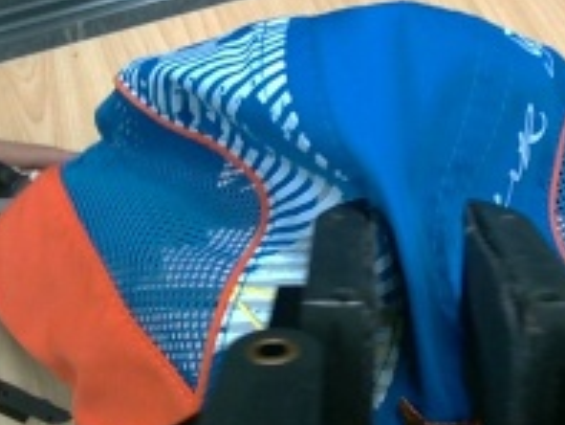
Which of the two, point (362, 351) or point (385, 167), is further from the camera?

Point (385, 167)

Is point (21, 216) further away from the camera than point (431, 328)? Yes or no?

Yes

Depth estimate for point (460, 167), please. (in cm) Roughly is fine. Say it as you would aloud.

Twelve centimetres

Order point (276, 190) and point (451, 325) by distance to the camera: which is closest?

Point (451, 325)

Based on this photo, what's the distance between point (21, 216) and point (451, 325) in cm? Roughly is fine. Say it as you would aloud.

Fourteen centimetres

